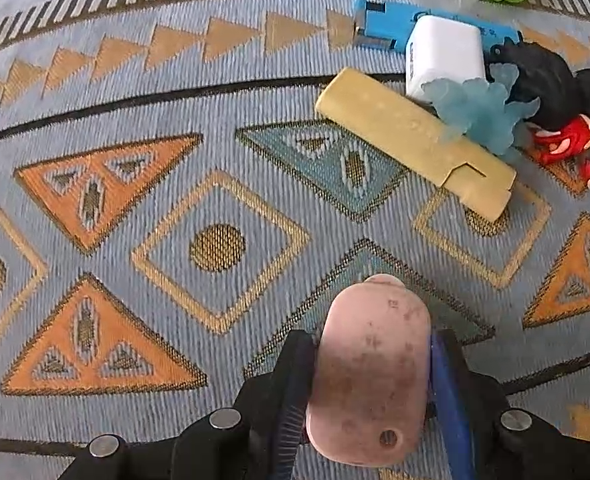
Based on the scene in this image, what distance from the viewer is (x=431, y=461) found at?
11.5 centimetres

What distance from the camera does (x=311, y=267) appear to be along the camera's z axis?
0.133m

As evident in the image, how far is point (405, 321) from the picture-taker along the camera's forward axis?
4.46 inches

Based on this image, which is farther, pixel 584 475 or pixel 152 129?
pixel 152 129

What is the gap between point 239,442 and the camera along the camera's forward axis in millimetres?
74

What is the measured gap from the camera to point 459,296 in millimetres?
131

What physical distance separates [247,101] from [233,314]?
0.257ft

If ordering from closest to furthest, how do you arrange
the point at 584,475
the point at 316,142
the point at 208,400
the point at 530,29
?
1. the point at 584,475
2. the point at 208,400
3. the point at 316,142
4. the point at 530,29

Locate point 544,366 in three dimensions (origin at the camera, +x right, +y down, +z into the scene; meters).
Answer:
(0.088, 0.047, 0.124)

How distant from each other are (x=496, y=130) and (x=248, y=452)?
0.129 metres

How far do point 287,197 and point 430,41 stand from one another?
0.076 m

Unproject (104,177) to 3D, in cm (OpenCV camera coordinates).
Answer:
(-7.2, -2.2, 14.1)

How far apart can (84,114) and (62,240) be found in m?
0.052

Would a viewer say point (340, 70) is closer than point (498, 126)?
No

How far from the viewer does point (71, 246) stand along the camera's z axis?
0.438ft

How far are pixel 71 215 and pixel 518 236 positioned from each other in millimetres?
166

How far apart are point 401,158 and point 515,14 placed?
126 mm

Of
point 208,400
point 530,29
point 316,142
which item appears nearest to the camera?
point 208,400

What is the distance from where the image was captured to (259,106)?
14.9cm

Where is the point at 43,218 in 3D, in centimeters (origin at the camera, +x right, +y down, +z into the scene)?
(-9.7, -0.8, 13.6)

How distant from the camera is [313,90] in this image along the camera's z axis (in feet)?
0.497

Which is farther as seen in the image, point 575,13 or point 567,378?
point 575,13

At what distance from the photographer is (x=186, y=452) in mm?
68
